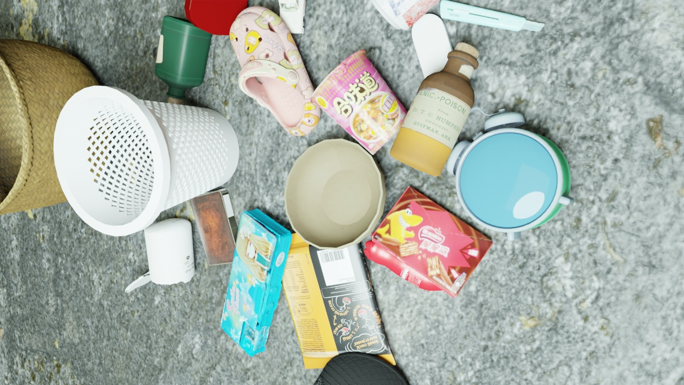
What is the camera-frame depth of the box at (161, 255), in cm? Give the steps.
Opposite edges: (165, 219), (165, 284)
Physical size across the line of sight ≈ 11.4 cm
Apparent size = 284 - 219 = 65 px
Focal length ≈ 490 px
Distance = focal length * physical size / apparent size = 490 * 11.4 / 65 = 85.9 cm
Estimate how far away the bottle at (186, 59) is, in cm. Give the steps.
Opposite edges: (187, 19), (171, 102)
Physical size across the line of sight ≈ 13.2 cm
Apparent size = sqrt((187 - 171)^2 + (102 - 19)^2) = 85 px
Distance = focal length * physical size / apparent size = 490 * 13.2 / 85 = 76.1 cm
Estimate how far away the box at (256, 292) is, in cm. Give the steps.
Opposite edges: (268, 215), (243, 349)
Physical size across the line of sight ≈ 21.7 cm
Apparent size = sqrt((268 - 243)^2 + (349 - 215)^2) = 136 px
Distance = focal length * physical size / apparent size = 490 * 21.7 / 136 = 78.2 cm
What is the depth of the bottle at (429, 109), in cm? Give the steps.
Opposite edges: (470, 44), (413, 168)
Physical size across the line of sight ≈ 16.4 cm
Apparent size = sqrt((470 - 413)^2 + (168 - 44)^2) = 136 px
Distance = focal length * physical size / apparent size = 490 * 16.4 / 136 = 59.1 cm
